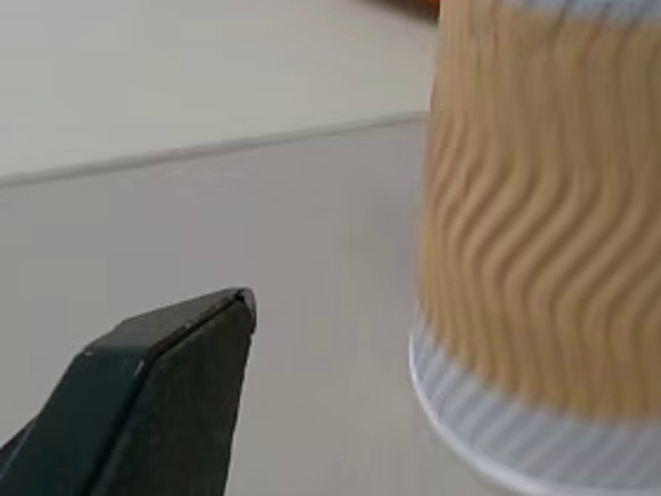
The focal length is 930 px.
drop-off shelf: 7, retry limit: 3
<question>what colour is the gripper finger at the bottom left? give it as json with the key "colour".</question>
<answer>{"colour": "black"}</answer>
<question>Quick one: depth of the cup seen at (626, 170)? Report lengths in inches. Use a full sentence.</question>
<answer>From where the picture was taken, the cup seen at (626, 170) is about 4.4 in away.</answer>
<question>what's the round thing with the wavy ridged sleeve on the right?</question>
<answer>a paper cup</answer>
<question>Depth to the point at (295, 231), please. Report lengths in inches. Use a full sentence.</question>
<answer>The distance from the camera to the point at (295, 231) is 8.2 in.</answer>
<question>What's the range from the camera to the point at (379, 342)? Report lengths in inches. Use a full sentence.</question>
<answer>From the lens, the point at (379, 342) is about 7.0 in away.</answer>
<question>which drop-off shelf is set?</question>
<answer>the drop-off shelf is set to 7.</answer>
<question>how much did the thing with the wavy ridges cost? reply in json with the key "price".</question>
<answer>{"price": "can't tell from the photo"}</answer>
